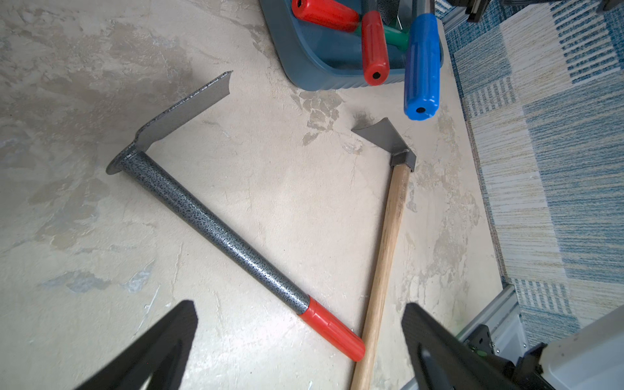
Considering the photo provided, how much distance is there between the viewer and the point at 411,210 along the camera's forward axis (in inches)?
15.87

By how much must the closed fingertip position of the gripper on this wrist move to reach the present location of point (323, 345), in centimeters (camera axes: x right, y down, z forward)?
(2.6, 13.1, 17.6)

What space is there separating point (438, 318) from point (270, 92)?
1.495 ft

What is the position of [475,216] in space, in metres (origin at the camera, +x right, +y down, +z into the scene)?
(0.420, 0.060, 0.529)

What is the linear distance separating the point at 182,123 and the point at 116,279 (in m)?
0.143

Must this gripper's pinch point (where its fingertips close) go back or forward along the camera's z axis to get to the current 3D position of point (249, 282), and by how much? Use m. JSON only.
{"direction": "forward", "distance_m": 0.144}

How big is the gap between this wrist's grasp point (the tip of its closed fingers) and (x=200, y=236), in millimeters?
164

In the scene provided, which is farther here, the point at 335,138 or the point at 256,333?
the point at 335,138

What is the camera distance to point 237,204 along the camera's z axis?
0.805ft

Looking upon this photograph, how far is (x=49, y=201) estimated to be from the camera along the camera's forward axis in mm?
172

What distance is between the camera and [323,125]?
32.6cm

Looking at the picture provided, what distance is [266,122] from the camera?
0.916 feet

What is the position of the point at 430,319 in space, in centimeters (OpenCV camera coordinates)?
(4.8, 4.6, 8.3)

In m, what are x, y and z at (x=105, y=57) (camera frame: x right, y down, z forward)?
(-0.186, -0.117, 0.205)

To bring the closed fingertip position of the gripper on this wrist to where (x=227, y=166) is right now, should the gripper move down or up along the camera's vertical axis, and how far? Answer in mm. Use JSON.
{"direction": "up", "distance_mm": 75}

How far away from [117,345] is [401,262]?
0.371 metres

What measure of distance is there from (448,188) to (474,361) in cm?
50.3

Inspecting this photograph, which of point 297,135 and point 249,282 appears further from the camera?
point 297,135

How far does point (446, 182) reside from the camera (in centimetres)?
48.2

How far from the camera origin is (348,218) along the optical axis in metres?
0.323

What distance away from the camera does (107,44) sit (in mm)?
207

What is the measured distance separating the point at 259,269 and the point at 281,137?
155mm

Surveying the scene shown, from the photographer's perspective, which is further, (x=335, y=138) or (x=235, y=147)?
(x=335, y=138)

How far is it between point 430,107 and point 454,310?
0.420 metres

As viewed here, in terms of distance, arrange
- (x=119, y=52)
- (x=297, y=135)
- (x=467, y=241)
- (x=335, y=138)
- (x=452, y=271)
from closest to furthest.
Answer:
1. (x=119, y=52)
2. (x=297, y=135)
3. (x=335, y=138)
4. (x=452, y=271)
5. (x=467, y=241)

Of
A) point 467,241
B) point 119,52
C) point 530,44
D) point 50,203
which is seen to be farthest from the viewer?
point 530,44

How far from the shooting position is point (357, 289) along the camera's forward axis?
312mm
